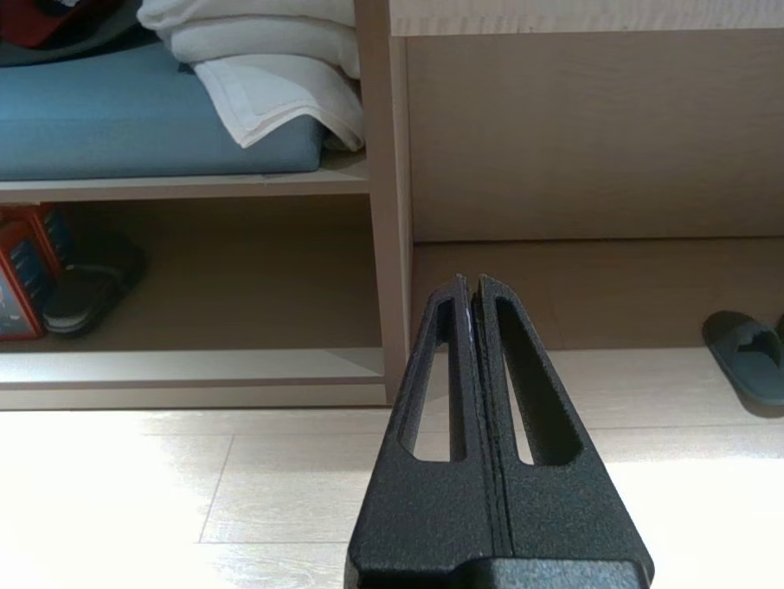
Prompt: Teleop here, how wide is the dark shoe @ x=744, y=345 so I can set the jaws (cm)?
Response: ~11.3 centimetres

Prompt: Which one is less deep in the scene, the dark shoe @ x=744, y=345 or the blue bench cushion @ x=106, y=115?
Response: the blue bench cushion

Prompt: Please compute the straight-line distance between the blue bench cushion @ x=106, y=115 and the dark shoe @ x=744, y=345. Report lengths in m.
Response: ~1.071 metres

